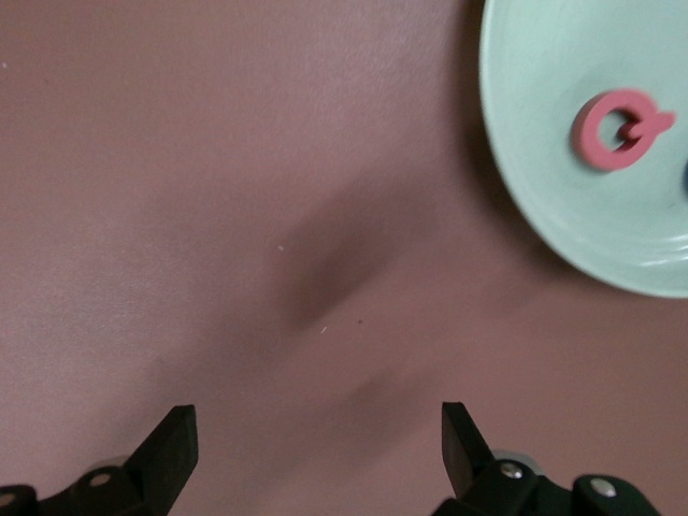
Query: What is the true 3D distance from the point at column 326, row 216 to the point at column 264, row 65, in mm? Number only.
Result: 68
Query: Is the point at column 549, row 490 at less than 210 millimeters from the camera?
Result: Yes.
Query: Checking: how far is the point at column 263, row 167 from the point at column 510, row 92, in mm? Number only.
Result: 107
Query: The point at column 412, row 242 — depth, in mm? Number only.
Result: 192
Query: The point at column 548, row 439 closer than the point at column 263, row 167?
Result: No.
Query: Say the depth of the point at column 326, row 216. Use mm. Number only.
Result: 188
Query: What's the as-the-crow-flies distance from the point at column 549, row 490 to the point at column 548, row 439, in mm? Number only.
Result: 142
